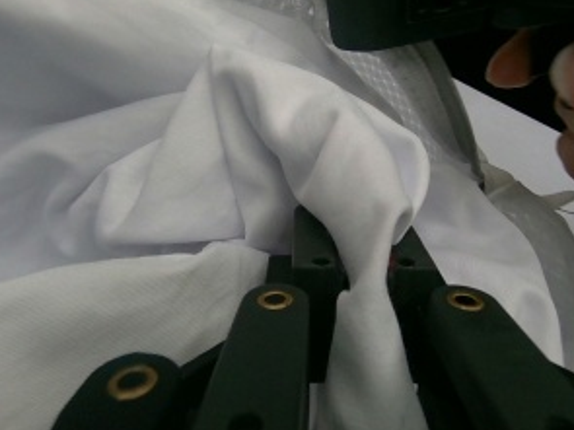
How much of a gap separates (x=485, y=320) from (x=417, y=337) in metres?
0.01

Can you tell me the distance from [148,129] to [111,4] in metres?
0.04

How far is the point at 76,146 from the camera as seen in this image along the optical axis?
0.510 ft

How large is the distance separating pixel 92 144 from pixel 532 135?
33.7 cm

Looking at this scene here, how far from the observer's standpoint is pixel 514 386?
51 mm

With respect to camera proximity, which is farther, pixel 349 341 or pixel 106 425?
pixel 349 341

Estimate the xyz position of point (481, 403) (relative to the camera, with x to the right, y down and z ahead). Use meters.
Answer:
(0.024, 0.023, 0.050)

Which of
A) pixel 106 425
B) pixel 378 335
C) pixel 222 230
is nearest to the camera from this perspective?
pixel 106 425

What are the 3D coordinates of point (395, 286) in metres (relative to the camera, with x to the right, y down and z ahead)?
(0.020, 0.013, 0.076)

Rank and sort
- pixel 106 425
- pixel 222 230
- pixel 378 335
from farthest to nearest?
pixel 222 230 → pixel 378 335 → pixel 106 425

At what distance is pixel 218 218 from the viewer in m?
0.12

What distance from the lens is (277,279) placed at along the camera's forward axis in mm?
84

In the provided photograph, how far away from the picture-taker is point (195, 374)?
64mm

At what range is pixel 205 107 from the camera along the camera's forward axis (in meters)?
0.12

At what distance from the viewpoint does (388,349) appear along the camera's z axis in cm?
7.1

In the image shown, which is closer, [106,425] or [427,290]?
[106,425]

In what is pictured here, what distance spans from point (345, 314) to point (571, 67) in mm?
91

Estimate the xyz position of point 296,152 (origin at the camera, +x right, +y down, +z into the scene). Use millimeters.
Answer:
(2, -15, 99)

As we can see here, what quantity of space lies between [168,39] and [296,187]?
0.265ft

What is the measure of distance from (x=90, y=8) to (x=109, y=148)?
0.05 meters

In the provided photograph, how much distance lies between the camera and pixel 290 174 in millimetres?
102

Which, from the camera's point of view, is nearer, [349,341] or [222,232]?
[349,341]

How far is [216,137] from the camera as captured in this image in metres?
0.12
